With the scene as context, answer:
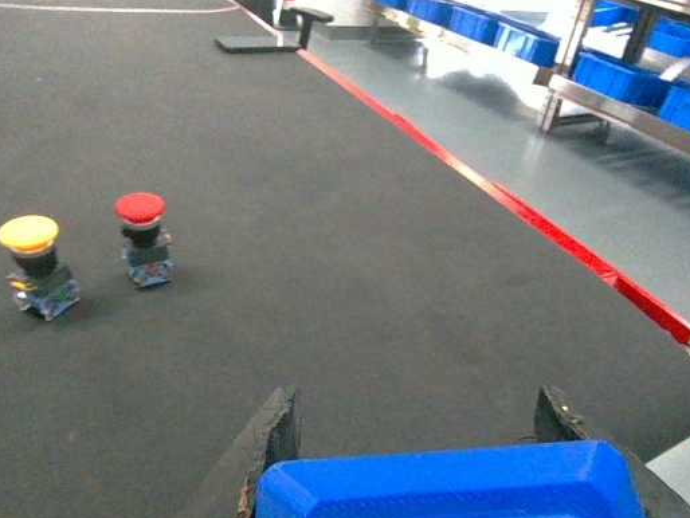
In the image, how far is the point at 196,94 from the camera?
3.043ft

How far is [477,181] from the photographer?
765 millimetres

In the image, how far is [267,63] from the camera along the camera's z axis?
1099 millimetres

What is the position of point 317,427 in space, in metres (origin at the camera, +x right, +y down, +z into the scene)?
(-0.020, 0.122, 0.387)

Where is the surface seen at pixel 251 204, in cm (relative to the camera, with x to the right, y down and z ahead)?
(-10.8, -6.3, 64.7)

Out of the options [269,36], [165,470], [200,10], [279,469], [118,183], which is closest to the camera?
[279,469]

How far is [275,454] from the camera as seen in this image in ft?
0.250

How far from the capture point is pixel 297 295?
1.669 feet

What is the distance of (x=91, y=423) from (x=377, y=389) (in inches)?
8.04

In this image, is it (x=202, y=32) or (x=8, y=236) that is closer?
(x=8, y=236)

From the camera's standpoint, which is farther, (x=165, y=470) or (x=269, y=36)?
(x=269, y=36)

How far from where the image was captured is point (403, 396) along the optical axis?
0.419m

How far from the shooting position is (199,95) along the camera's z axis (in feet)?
3.030

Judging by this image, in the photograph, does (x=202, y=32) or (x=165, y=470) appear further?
(x=202, y=32)

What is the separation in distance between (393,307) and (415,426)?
0.454 feet

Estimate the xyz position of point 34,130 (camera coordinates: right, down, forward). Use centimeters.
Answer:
(-41.0, -16.9, 75.0)

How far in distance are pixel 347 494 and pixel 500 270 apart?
549 millimetres

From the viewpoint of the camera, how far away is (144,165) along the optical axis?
70.1cm

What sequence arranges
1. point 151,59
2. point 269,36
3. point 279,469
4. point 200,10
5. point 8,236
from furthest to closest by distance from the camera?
point 200,10 → point 269,36 → point 151,59 → point 8,236 → point 279,469

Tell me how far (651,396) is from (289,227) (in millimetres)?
396

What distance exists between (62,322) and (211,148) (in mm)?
380

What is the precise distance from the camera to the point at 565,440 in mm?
78
